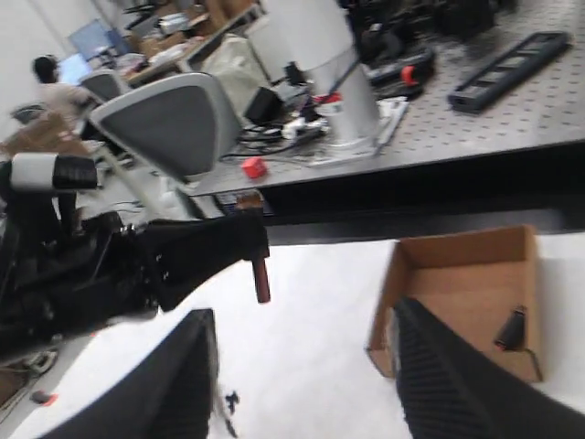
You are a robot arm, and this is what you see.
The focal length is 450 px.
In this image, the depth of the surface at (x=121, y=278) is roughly 26.5cm.
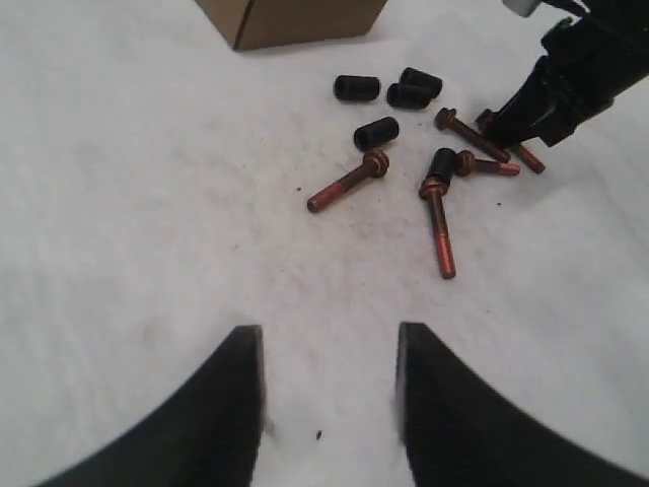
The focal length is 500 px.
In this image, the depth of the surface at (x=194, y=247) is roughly 26.2cm.
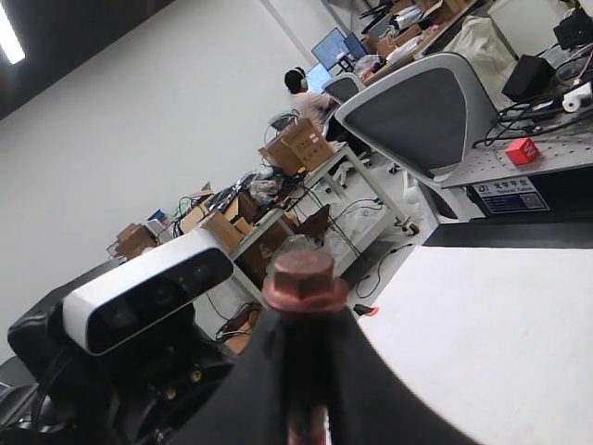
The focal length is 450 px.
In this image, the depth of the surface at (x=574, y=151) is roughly 65.7cm.
